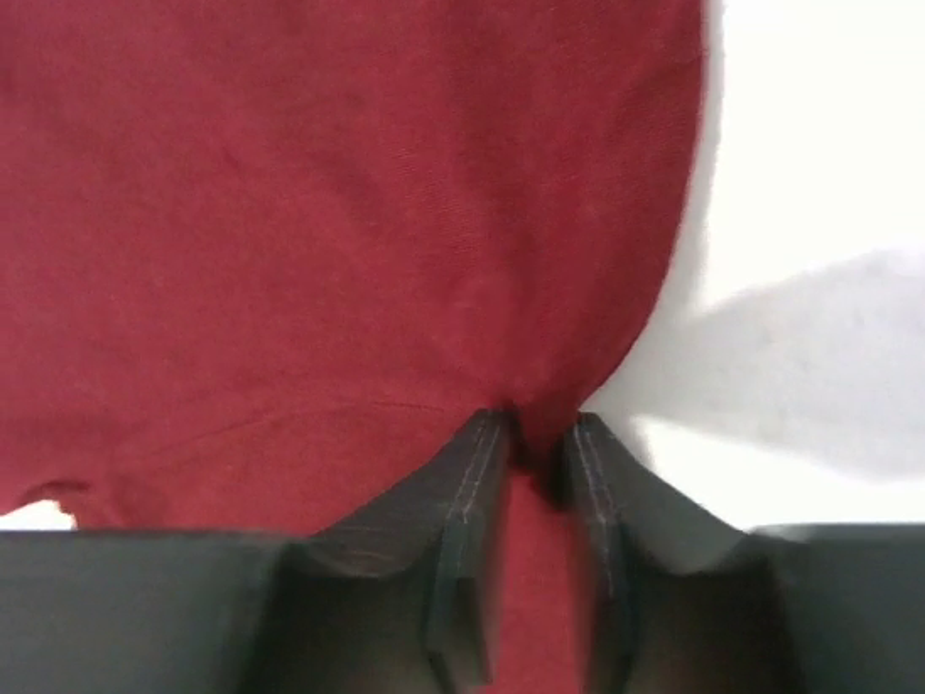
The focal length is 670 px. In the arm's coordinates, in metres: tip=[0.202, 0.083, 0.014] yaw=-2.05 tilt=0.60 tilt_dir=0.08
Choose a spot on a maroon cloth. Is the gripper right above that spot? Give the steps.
Maroon cloth: pixel (343, 186)
Spot straight below the gripper: (527, 410)
Error right in the picture: about -0.052 m
Error up in the picture: about 0.046 m
Picture right, in the arm's axes = (cos(yaw), sin(yaw)) = (cos(-2.05), sin(-2.05)) = (-0.461, -0.887)
Picture up, in the arm's axes = (-sin(yaw), cos(yaw)) = (0.887, -0.461)
Move = error right * picture right + error up * picture up = -0.052 * (-0.461, -0.887) + 0.046 * (0.887, -0.461) = (0.065, 0.025) m
Target = tip + move = (0.202, 0.083) + (0.065, 0.025) = (0.267, 0.108) m
Length of the move = sqrt(0.065^2 + 0.025^2) = 0.070 m
Lined up (within 0.02 m)? 0.070 >= 0.02, so no
